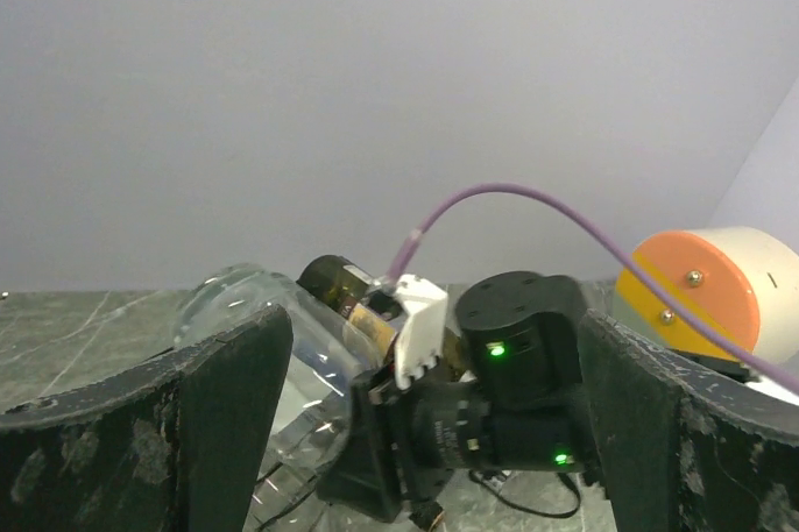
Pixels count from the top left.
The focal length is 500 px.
How far forward until the jaws are level with the dark bottle @ (333, 281), in cm? Answer: 25.8
In the left-right direction, how far is the dark bottle @ (333, 281) from the fingers, in cm? Count left as positive. Answer: +13.4
